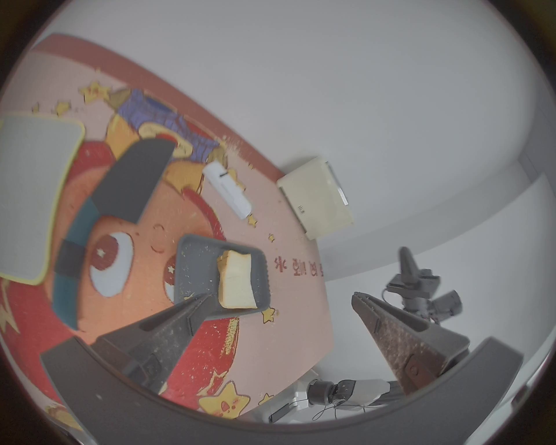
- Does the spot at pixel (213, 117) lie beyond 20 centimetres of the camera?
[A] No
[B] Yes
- [B] Yes
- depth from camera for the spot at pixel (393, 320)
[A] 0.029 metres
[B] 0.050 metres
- [B] 0.050 metres
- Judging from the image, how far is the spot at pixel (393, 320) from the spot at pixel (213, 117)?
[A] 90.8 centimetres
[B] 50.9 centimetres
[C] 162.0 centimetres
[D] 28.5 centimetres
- [B] 50.9 centimetres
